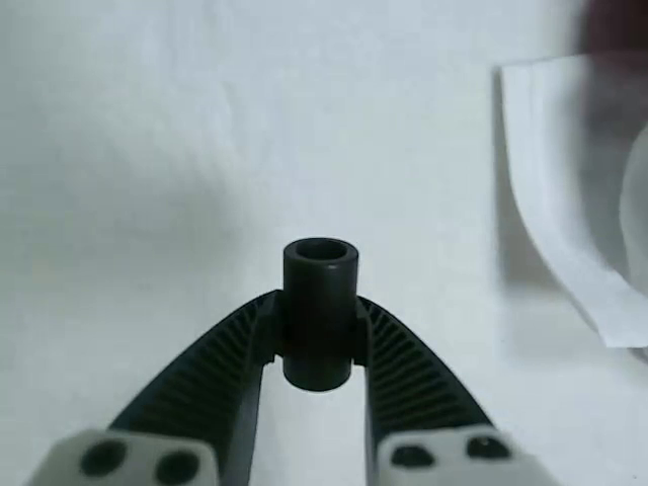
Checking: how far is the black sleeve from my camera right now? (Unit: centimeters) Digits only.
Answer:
12.0
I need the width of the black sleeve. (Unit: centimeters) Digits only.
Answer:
2.2
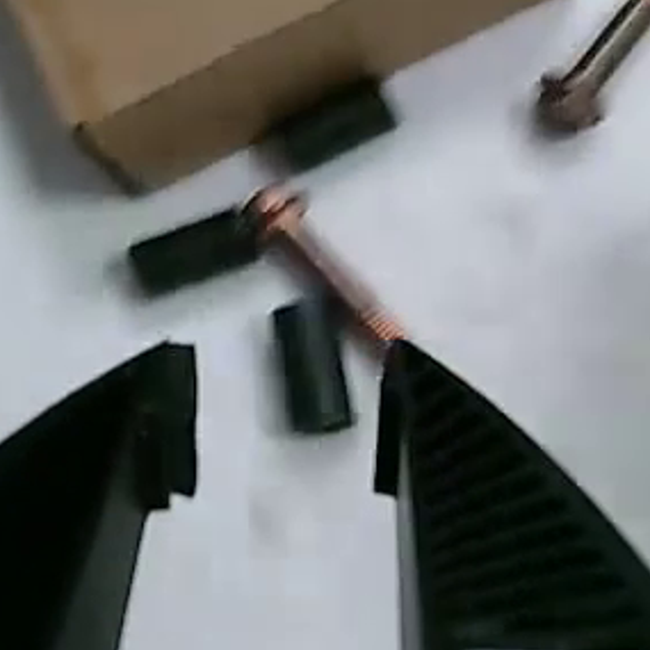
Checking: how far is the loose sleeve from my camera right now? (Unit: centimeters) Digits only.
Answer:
26.5
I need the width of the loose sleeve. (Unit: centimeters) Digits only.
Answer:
1.7
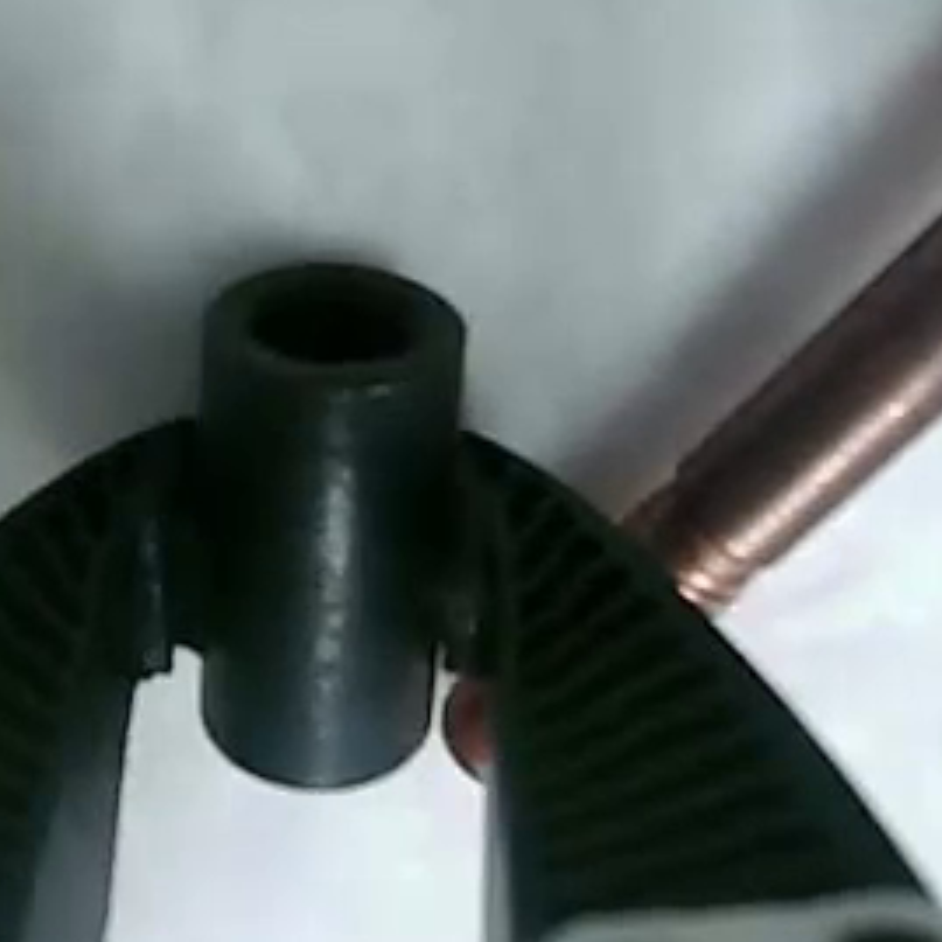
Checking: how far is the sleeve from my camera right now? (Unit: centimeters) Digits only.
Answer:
12.1
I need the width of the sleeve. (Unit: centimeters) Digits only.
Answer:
2.1
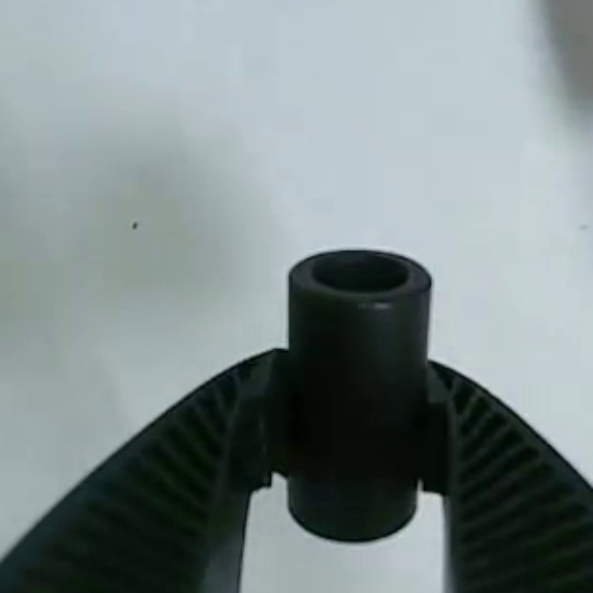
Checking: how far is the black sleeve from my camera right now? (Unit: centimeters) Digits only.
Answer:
11.7
